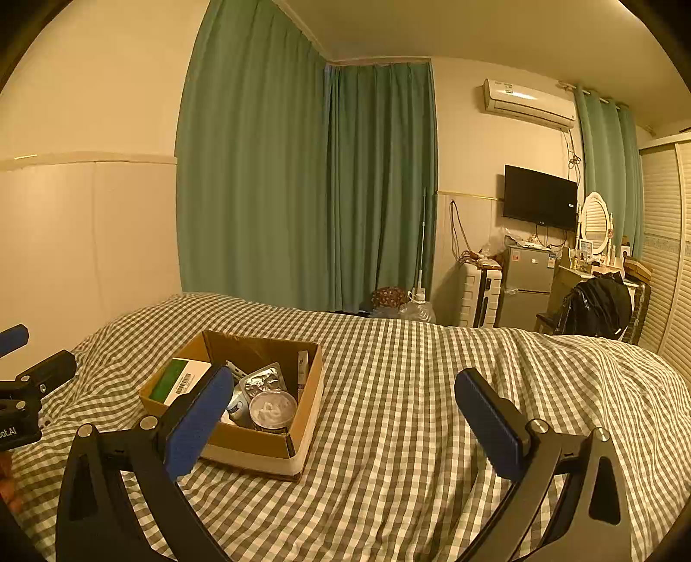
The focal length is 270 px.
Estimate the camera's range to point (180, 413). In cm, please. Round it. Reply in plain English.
Looking through the camera, point (180, 413) is about 6 centimeters away.
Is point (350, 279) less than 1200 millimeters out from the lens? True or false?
False
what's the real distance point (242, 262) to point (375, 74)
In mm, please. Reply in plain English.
The vector from point (242, 262) to point (375, 74) has a length of 2069 millimeters.
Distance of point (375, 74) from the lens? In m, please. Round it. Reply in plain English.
Measured from the camera, point (375, 74) is 1.82 meters away.
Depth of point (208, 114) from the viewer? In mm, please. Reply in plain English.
From the viewpoint of this photo, point (208, 114) is 815 millimeters away.
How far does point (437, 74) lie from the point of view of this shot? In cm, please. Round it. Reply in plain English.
Point (437, 74) has a depth from the camera of 166 centimeters.
